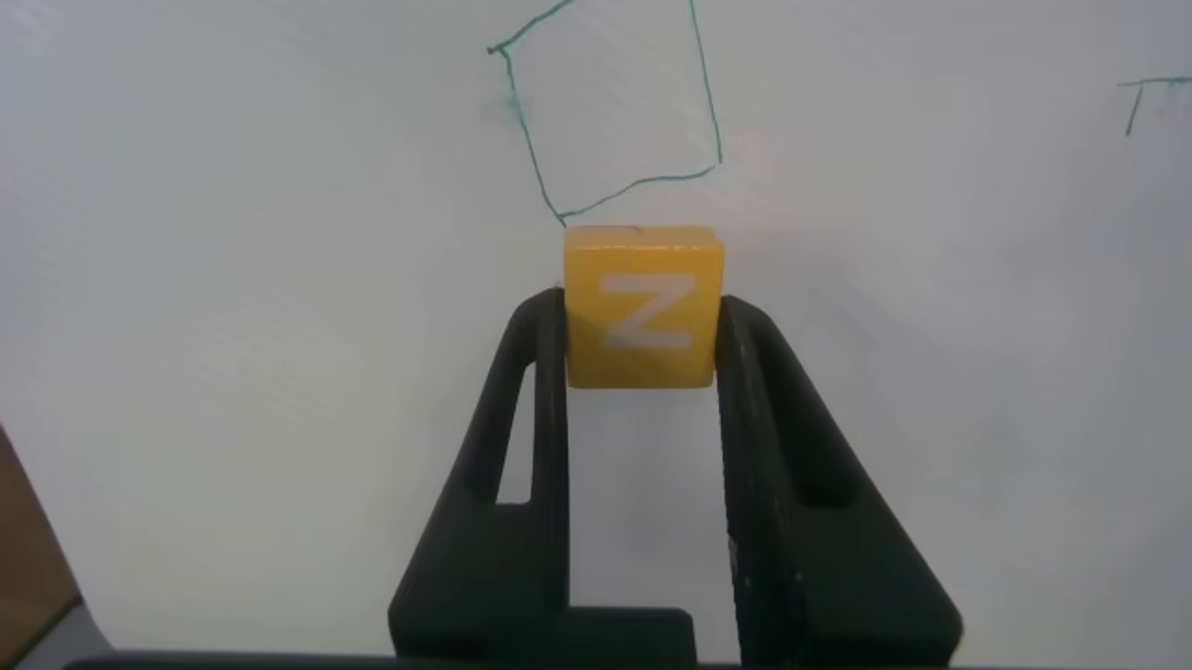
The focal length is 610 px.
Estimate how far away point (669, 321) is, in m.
0.120
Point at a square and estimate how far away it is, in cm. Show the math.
Location: (615, 110)
Endpoints: (525, 126), (702, 63)
Span in the image = sqrt((702 - 525)**2 + (126 - 63)**2) = 188 px
Real span ~ 4.7 cm
Depth = focal length * real span / span in the image = 610 * 4.7 / 188 = 15.2 cm
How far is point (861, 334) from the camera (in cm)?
17.6
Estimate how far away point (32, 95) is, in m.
0.145
